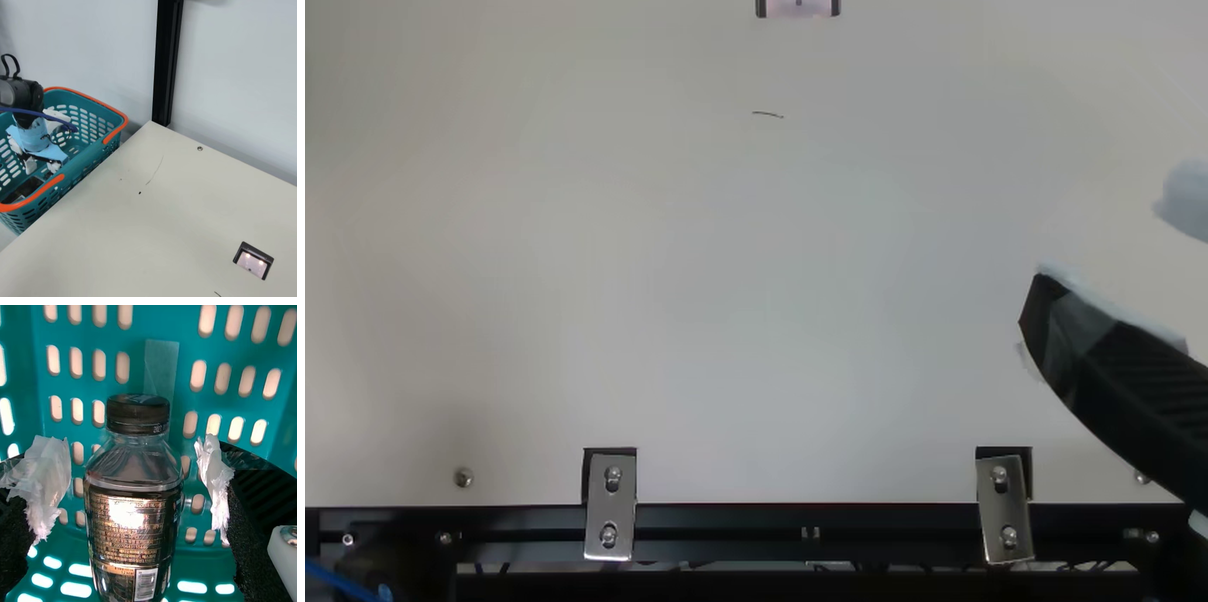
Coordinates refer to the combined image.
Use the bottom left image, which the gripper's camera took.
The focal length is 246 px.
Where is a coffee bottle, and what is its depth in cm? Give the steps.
Position in the image: (133, 533)
Edge pixels: (84, 498), (182, 498)
Span in the image = 182 - 84 = 98 px
True span: about 6.3 cm
Distance from the camera = focal length * true span / span in the image = 246 * 6.3 / 98 = 15.8 cm
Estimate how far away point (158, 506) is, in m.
0.15
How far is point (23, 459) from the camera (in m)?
0.11
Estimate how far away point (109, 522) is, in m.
0.15
